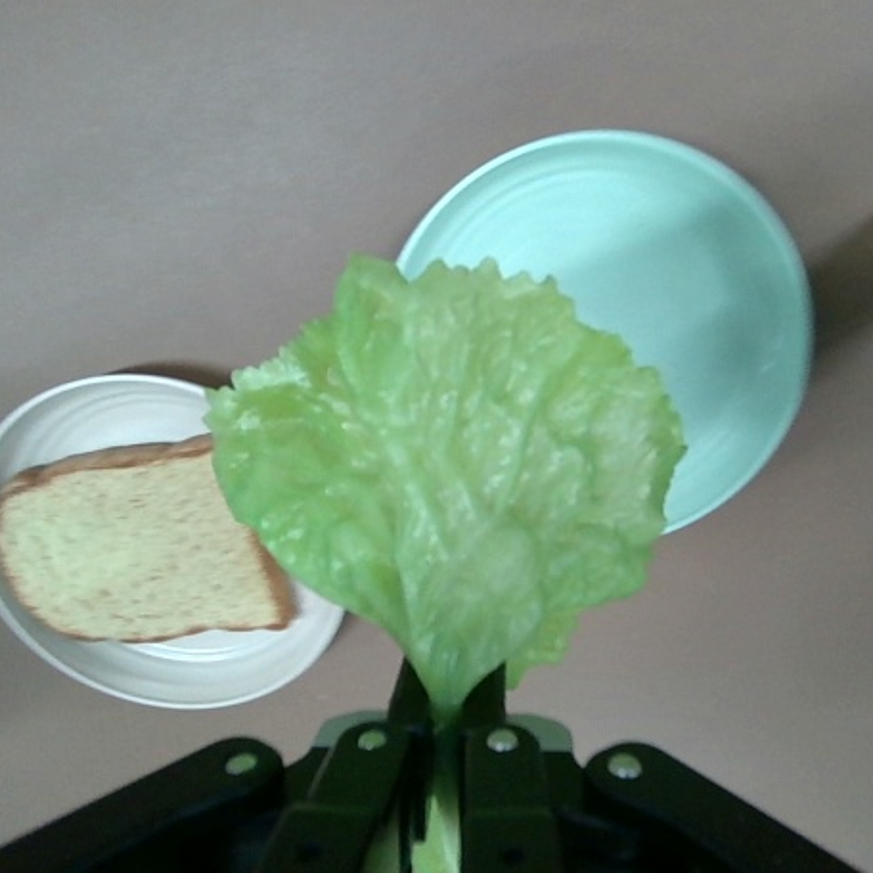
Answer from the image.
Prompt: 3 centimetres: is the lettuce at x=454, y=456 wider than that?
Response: Yes

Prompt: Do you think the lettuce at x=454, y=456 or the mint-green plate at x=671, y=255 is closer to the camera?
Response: lettuce

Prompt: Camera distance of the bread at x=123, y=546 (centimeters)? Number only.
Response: 38.4

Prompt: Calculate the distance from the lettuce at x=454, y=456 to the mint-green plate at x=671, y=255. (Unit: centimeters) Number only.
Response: 23.8

